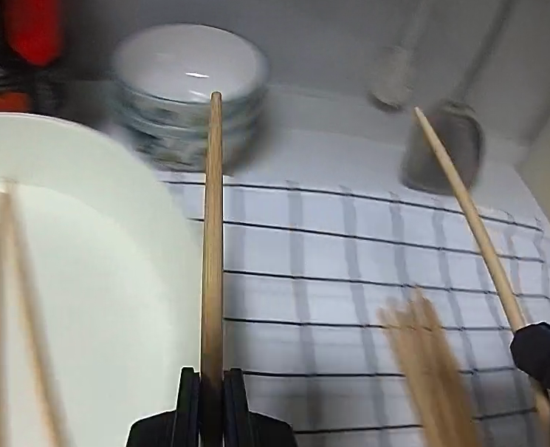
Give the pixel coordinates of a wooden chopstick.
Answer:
[212, 247]

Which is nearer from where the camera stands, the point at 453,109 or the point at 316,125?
the point at 453,109

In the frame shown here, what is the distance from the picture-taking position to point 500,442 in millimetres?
286

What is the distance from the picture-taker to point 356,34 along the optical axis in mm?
414

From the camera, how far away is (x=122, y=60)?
31.9cm

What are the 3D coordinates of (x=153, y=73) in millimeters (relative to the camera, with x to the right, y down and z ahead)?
(-91, -119, 333)

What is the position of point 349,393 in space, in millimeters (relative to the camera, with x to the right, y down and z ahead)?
(52, 111, 285)

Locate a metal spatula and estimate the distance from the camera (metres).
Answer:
(466, 140), 0.417 metres

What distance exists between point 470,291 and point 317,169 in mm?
185

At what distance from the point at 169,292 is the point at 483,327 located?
26.6 centimetres

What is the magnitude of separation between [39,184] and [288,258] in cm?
19.4

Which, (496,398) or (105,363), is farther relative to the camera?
(496,398)

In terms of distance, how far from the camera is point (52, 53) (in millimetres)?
280

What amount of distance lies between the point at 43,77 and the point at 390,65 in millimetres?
322

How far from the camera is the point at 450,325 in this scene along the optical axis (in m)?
0.347

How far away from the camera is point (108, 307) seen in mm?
253

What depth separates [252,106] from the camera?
0.343m

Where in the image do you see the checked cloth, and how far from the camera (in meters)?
(322,255), 0.353 meters

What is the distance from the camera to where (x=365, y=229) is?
0.374 m

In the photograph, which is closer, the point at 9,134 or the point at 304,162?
the point at 9,134
